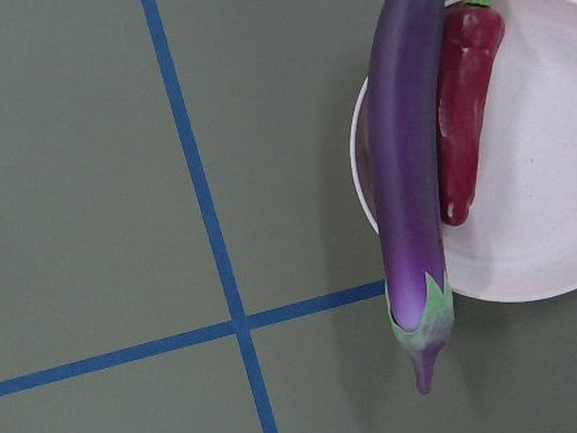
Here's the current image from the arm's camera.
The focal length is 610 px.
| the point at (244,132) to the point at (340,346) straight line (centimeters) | 16.4 |
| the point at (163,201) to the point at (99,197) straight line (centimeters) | 4.7 |
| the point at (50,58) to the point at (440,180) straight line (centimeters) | 28.4 |
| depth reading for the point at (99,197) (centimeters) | 42.6 |
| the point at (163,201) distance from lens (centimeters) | 42.5 |
